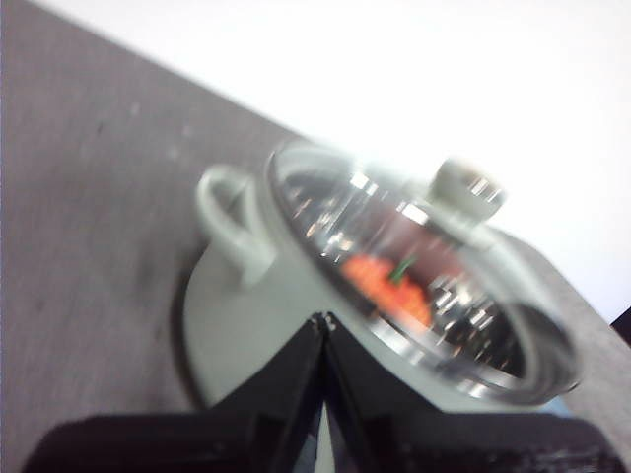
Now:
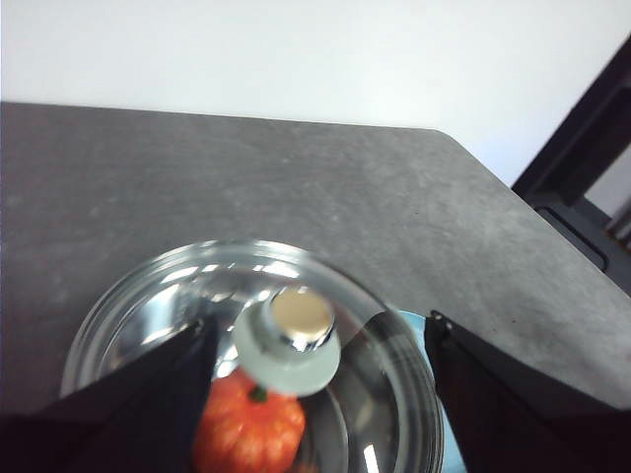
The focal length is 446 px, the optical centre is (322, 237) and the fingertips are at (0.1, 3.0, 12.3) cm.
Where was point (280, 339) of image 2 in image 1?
[461, 180]
